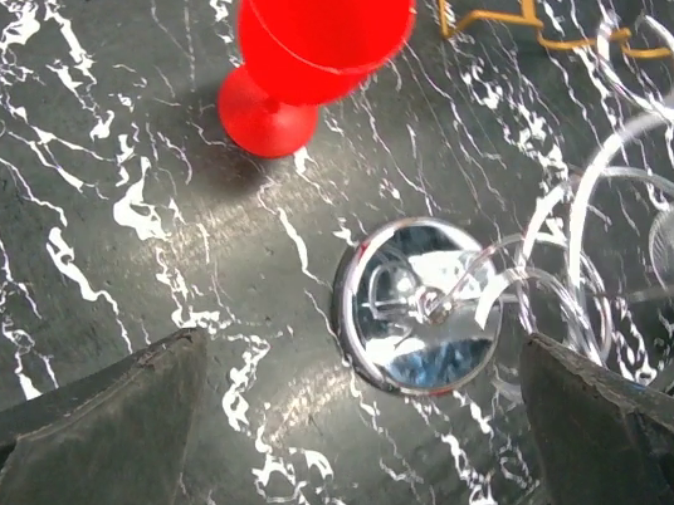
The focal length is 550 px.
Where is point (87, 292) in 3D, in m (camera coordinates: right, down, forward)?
(-0.162, 0.026, 0.363)

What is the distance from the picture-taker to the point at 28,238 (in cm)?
35.6

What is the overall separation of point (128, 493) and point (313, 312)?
31.1cm

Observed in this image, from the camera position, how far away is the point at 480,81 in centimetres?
48.7

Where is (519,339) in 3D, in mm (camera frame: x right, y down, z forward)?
(163, 78, 471)

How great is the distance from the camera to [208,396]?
0.379 m

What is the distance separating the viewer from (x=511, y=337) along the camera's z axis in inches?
18.37

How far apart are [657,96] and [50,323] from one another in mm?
600

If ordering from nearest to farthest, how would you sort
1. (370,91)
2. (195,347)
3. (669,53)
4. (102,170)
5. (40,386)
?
(195,347) < (40,386) < (102,170) < (370,91) < (669,53)

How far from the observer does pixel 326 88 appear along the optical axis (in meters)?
0.280

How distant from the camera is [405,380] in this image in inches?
16.65

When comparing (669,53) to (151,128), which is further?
(669,53)

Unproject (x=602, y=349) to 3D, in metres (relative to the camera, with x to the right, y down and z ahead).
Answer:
(0.252, 0.092, 0.495)

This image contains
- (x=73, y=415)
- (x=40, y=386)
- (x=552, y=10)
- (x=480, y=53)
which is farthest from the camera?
(x=552, y=10)

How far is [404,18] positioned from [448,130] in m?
0.205

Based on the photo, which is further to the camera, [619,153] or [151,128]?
[619,153]

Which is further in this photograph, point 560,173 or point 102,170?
point 560,173

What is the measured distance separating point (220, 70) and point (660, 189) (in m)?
0.449

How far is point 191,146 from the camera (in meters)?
0.397

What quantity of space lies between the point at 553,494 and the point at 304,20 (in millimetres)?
294

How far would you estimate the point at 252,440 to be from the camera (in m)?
0.385

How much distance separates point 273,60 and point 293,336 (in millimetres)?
205

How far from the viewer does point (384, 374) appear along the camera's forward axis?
1.371ft
